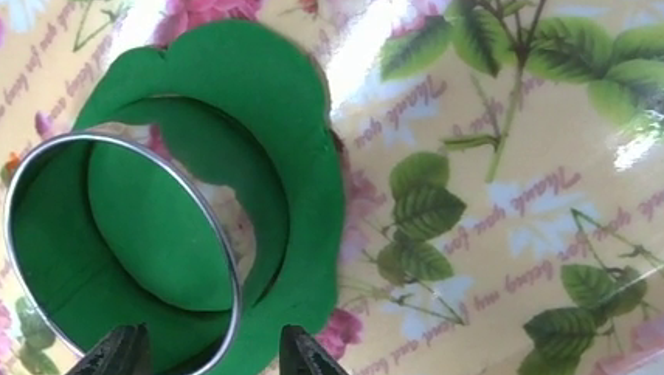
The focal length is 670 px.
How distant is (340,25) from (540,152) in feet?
0.179

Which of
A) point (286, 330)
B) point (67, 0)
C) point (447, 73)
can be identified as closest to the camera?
point (286, 330)

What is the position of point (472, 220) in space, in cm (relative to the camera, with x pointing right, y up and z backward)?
(3.3, -0.8, -17.1)

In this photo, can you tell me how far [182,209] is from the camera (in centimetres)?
18.6

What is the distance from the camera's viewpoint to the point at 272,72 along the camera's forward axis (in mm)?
171

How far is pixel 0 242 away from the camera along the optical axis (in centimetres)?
22.3

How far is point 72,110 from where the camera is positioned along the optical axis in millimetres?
194

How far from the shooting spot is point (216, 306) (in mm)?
193

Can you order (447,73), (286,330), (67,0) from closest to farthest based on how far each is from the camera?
(286,330), (447,73), (67,0)

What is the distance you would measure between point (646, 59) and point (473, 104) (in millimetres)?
34

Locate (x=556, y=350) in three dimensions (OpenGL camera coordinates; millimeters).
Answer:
(54, -40, -171)

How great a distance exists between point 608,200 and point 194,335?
0.112 metres

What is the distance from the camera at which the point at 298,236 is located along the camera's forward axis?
18.1 cm

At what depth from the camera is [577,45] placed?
15.3cm

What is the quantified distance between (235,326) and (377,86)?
0.219 ft

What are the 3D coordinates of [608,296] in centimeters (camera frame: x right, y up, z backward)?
(6.5, -2.6, -16.8)

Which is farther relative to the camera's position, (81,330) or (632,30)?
(81,330)

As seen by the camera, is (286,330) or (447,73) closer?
(286,330)

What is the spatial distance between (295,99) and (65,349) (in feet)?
0.432

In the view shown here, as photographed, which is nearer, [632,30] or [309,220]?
[632,30]

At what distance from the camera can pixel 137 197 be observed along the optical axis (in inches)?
7.47

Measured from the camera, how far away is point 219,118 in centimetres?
17.2
